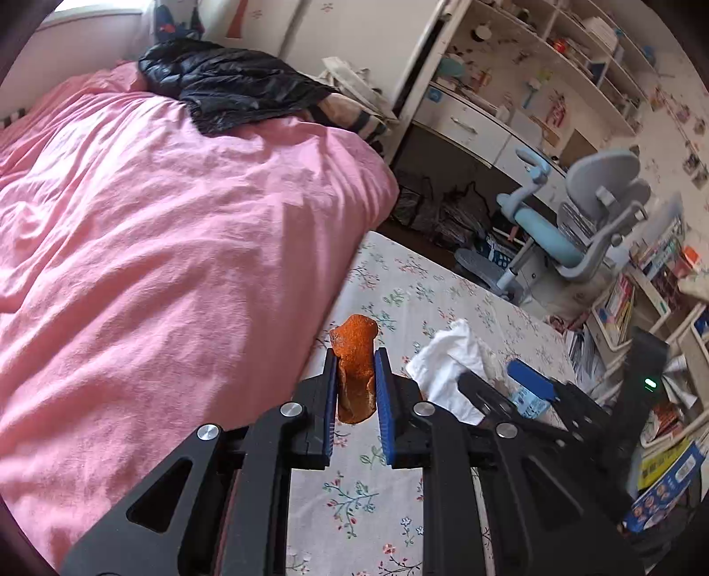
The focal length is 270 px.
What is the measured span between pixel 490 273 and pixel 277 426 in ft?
4.17

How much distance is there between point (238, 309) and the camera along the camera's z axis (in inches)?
7.72

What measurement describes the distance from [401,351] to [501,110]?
1.20 meters

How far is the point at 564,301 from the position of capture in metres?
0.91

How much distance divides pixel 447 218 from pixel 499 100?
0.85m

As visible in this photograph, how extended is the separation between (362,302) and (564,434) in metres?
0.26

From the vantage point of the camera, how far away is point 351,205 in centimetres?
43.2

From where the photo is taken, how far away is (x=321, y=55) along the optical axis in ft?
2.77

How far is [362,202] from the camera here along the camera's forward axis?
0.48m

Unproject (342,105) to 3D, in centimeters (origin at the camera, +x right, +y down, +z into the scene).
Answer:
(-2.7, -48.1, 60.5)

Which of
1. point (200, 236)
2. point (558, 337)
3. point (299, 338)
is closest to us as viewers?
point (200, 236)

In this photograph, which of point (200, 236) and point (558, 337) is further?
point (558, 337)

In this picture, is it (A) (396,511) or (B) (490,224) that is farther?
(B) (490,224)

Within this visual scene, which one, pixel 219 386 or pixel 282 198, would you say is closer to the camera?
pixel 219 386

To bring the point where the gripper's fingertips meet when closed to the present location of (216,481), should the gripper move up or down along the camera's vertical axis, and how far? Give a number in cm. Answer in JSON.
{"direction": "down", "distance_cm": 1.7}

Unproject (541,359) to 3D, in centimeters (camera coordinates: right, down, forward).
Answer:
(34.5, 13.0, 40.1)

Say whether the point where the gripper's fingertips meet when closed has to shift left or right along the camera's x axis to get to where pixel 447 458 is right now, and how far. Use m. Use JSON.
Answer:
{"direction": "right", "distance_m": 0.025}

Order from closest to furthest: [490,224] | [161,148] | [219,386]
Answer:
[219,386] < [161,148] < [490,224]

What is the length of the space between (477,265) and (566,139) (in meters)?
1.19

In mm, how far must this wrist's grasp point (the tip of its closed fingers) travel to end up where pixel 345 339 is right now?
15

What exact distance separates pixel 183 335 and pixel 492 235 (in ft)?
5.71

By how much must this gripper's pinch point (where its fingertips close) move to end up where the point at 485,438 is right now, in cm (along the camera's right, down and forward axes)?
(4.2, 1.2, -6.2)

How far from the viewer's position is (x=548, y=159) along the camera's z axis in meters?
0.92

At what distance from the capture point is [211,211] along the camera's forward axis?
245 mm

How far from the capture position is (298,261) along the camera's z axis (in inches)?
11.09

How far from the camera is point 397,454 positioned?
0.211 ft

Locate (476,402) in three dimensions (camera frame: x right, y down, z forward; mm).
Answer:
(90, 83, 172)
